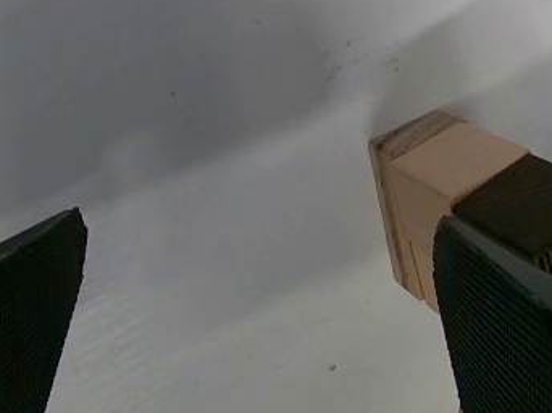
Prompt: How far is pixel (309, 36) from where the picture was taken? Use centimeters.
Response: 18.1 centimeters.

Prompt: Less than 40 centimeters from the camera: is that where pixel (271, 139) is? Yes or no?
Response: Yes.

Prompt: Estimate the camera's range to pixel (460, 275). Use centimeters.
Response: 12.7 centimeters.

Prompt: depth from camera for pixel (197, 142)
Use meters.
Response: 0.179 meters.

